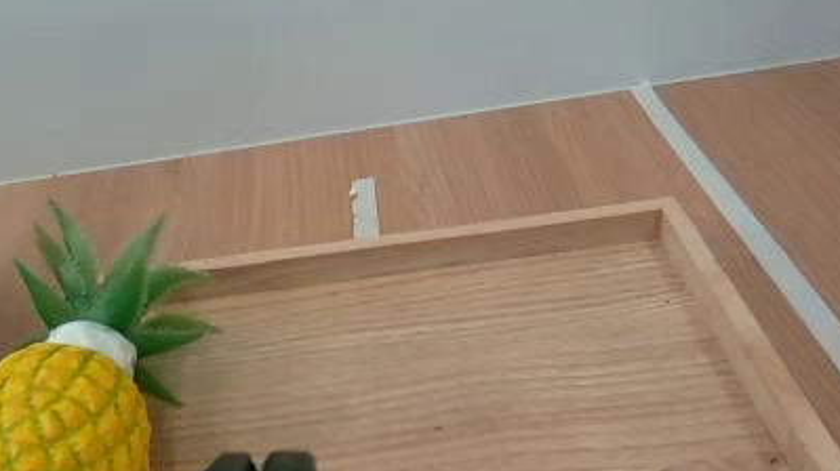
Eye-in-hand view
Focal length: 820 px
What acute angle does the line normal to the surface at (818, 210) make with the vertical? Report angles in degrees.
0°
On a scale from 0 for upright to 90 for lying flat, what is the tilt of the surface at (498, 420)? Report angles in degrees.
90°
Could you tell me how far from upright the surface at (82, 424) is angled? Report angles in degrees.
43°
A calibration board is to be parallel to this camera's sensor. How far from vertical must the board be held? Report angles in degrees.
34°
